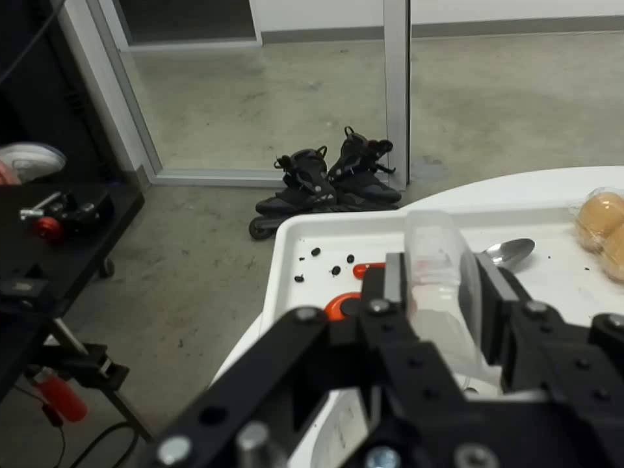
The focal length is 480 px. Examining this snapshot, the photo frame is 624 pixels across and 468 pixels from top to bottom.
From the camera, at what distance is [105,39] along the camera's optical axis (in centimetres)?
194.3

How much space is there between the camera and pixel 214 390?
98 mm

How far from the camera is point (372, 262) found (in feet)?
1.755

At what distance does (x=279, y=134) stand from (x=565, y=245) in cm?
190.8

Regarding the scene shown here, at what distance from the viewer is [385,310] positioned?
0.125 m

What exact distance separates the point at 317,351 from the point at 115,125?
2.144 meters

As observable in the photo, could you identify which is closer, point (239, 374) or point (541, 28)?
point (239, 374)

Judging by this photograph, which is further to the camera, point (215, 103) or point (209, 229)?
point (215, 103)

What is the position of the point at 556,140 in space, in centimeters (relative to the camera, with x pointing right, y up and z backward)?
(106.9, 40.8, -202.0)

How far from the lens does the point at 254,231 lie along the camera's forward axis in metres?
1.797

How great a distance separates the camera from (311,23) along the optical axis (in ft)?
9.837

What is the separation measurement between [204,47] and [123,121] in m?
1.479

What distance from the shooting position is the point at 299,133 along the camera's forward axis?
2.279 metres

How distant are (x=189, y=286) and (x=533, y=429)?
1622mm

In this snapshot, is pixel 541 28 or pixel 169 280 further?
pixel 541 28

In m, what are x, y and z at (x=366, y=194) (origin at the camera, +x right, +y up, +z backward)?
(0.200, 0.145, -1.741)

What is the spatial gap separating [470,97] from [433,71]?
40.0cm

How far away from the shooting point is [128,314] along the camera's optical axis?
1.580 m

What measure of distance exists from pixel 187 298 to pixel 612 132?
6.206 ft

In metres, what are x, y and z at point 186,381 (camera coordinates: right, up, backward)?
(-0.345, -0.411, -1.349)

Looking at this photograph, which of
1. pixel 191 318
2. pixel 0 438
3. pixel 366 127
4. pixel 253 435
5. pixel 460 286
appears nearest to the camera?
pixel 253 435

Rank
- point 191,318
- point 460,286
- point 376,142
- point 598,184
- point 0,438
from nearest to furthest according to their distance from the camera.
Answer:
point 460,286, point 598,184, point 0,438, point 191,318, point 376,142

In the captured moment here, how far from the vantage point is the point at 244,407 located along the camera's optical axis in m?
0.093
